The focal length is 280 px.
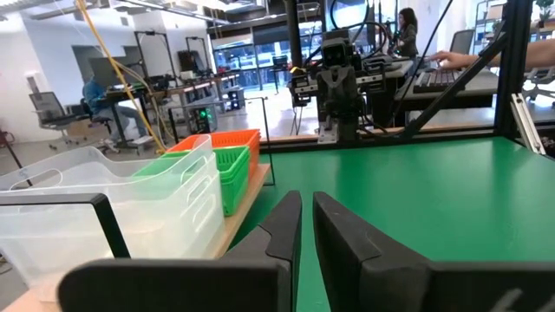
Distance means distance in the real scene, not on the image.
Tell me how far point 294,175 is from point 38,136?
19.622 feet

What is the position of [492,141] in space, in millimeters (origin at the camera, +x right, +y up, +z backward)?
(488, 39, -635)

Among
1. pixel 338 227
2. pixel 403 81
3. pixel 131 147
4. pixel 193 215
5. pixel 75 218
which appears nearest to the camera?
pixel 338 227

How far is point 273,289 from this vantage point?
38 mm

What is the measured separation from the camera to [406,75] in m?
1.044

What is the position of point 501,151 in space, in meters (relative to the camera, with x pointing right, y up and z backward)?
(0.463, 0.016, -0.579)

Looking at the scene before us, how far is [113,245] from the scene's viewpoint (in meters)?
0.180

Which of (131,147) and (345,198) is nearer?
(345,198)

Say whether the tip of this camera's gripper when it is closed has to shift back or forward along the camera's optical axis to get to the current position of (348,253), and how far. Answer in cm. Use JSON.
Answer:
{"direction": "back", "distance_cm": 4.4}

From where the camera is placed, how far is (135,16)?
459.8 centimetres

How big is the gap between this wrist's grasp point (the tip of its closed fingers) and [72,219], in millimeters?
196

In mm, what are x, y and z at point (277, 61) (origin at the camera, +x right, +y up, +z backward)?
(-28, 1650, -4731)

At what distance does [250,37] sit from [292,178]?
4.590m

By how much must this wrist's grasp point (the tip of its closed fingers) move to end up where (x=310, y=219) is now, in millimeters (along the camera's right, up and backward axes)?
(39, -77, -334)

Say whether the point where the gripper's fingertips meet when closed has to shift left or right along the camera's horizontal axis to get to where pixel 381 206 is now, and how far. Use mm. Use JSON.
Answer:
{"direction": "right", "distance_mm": 155}

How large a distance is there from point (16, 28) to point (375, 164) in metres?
6.159

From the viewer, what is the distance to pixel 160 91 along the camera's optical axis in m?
4.379

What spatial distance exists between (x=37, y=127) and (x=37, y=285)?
602.3 cm

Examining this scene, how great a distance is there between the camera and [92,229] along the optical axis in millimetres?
214

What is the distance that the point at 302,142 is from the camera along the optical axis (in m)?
0.818

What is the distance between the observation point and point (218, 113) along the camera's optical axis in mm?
4852

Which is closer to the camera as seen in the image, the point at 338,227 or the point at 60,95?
the point at 338,227

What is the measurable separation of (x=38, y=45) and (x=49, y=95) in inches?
31.80

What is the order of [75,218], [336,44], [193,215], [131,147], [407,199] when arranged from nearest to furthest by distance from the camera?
1. [75,218]
2. [193,215]
3. [407,199]
4. [336,44]
5. [131,147]

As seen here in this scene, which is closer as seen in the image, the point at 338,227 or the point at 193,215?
the point at 338,227

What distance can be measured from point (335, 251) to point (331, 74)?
1.665 feet

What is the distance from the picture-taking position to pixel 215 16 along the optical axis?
15.379 ft
